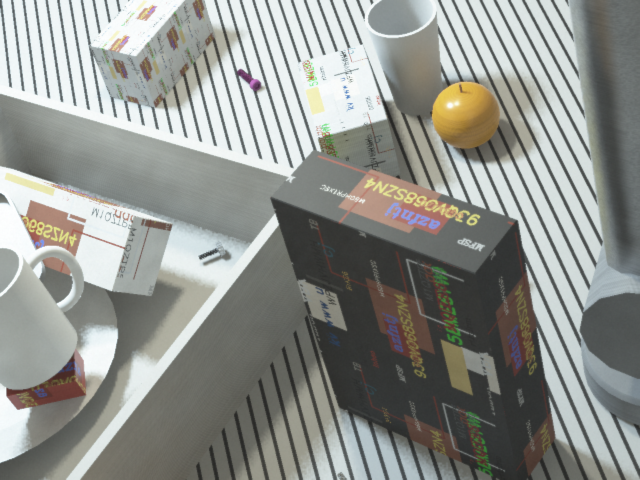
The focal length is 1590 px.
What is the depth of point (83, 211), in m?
1.47
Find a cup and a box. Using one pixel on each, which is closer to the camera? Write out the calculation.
Cup: pixel (408, 52), depth: about 156.4 cm
Box: pixel (420, 312), depth: about 119.2 cm
Compare the depths: 119.2 < 156.4
Answer: box
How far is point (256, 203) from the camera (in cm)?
149.4
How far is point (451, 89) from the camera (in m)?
1.56
